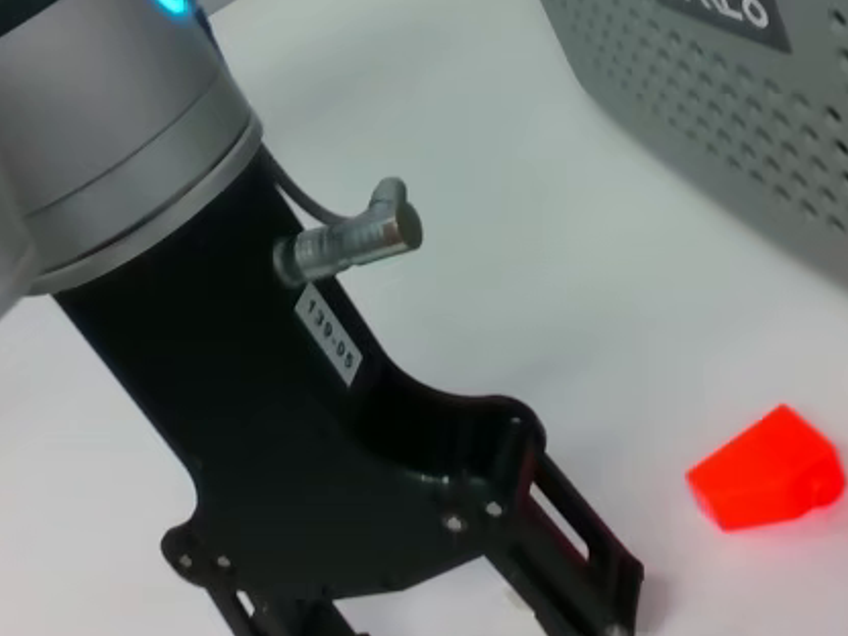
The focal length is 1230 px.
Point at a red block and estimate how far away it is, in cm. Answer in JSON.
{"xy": [763, 467], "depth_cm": 29.6}
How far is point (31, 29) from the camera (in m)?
0.20
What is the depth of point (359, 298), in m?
0.43
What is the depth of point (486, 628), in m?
0.32
